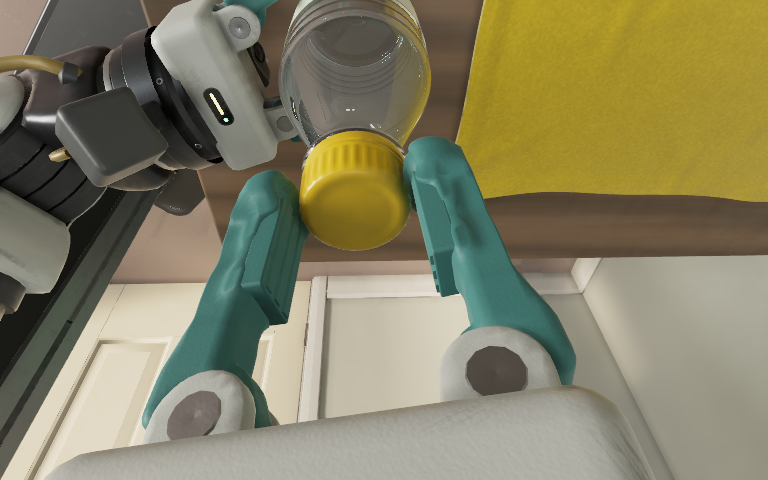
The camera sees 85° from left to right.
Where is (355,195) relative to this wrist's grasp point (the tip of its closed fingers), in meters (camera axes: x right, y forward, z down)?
(0.001, -0.011, 0.003)

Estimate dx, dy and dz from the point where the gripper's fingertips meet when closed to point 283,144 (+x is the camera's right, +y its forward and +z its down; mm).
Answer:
(-73, 220, -63)

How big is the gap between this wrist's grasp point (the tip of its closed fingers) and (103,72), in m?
0.149

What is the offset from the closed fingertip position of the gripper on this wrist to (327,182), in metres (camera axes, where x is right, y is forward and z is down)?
(-0.006, -0.015, 0.000)

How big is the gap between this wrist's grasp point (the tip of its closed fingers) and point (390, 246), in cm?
30.8

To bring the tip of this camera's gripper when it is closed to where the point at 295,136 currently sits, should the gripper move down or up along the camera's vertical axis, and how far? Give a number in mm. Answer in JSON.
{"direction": "up", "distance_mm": 43}

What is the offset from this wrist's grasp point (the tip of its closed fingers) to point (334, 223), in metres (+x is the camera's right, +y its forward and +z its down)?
(-0.005, -0.005, 0.010)

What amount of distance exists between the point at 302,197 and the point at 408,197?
2.8cm

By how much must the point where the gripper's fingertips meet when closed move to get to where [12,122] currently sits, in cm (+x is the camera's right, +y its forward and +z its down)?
(-16.4, 7.3, -4.0)

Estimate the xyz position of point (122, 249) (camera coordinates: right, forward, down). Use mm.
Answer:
(-467, 751, 17)

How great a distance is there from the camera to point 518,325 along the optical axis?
7.2 centimetres

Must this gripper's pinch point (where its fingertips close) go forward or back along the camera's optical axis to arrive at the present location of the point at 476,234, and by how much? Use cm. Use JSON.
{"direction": "back", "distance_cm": 3.4}

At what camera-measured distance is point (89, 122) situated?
0.131 meters

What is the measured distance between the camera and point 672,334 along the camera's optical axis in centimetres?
111.4

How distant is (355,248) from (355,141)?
0.031m

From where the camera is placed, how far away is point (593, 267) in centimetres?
147.1

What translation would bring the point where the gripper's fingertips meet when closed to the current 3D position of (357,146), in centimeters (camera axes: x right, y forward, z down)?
(0.1, -1.1, -1.0)

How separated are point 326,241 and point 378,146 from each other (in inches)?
1.21

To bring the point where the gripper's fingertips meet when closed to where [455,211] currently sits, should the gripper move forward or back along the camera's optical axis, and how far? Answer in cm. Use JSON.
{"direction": "back", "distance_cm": 2.8}

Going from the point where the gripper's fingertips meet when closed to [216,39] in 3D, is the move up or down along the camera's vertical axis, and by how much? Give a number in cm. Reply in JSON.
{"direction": "up", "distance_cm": 7.2}
